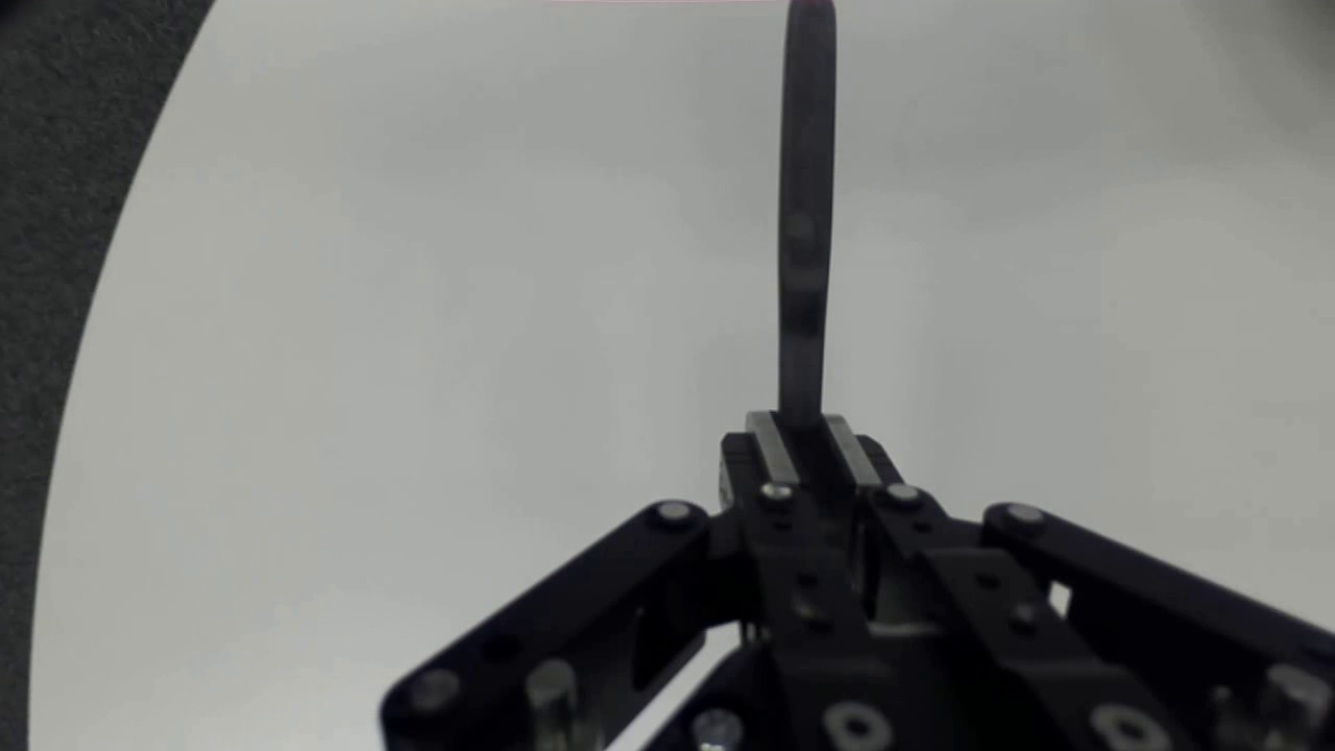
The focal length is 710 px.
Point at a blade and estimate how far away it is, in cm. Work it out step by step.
Pixel: (808, 48)
Edge pixels: (779, 213), (830, 214)
Span in pixels = √((830 − 779)² + (214 − 213)²) = 51 px
Real span ≈ 1.1 cm
Distance from the camera = focal length × real span ÷ span in pixels = 710 × 1.1 ÷ 51 = 15.3 cm
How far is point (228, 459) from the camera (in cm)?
29.9
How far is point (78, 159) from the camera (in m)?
1.181
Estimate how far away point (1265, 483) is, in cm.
21.0
